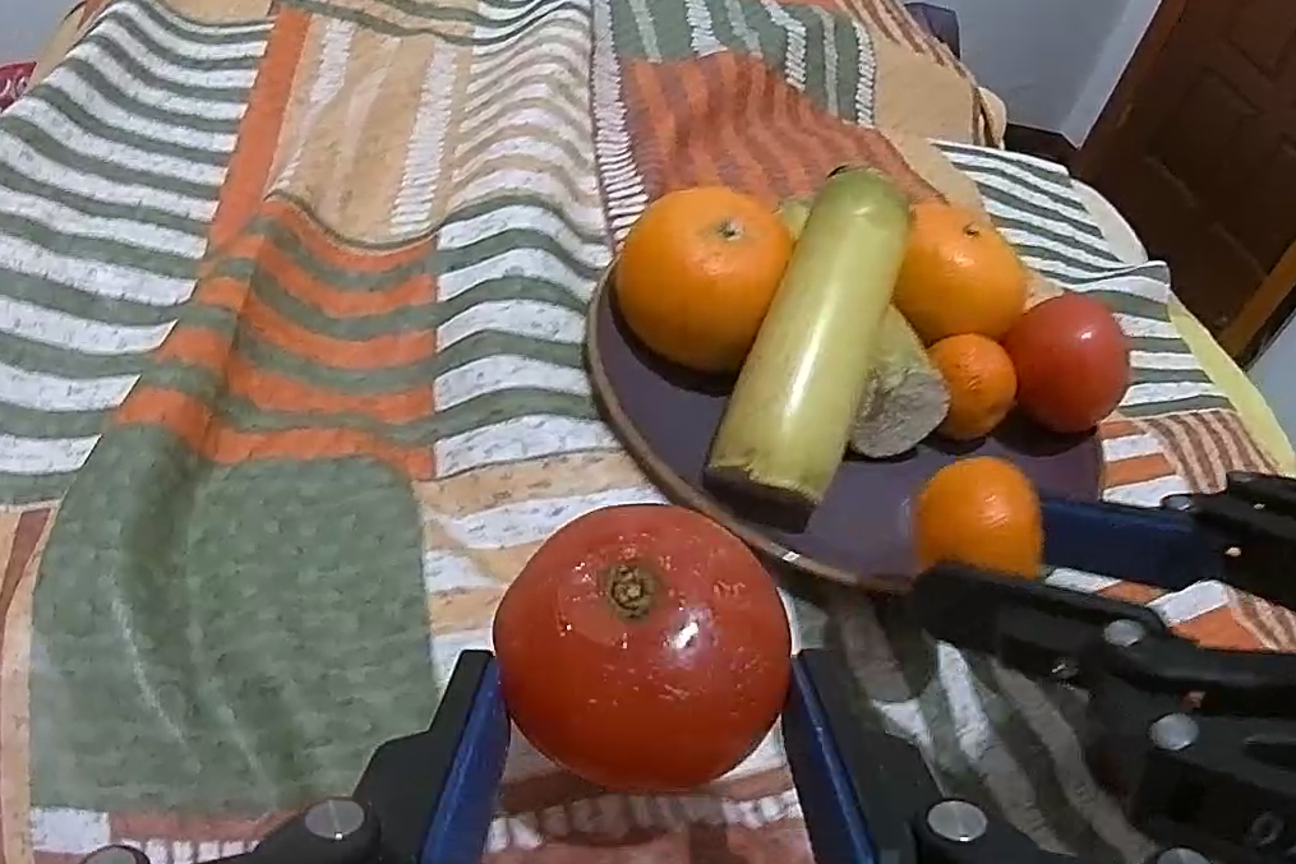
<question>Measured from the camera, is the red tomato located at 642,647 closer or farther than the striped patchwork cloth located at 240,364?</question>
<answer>closer</answer>
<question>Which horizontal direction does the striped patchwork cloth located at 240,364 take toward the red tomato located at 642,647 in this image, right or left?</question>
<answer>right</answer>
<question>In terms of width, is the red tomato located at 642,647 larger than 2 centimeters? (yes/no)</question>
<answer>yes</answer>
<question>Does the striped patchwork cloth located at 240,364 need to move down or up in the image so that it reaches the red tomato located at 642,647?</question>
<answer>down</answer>
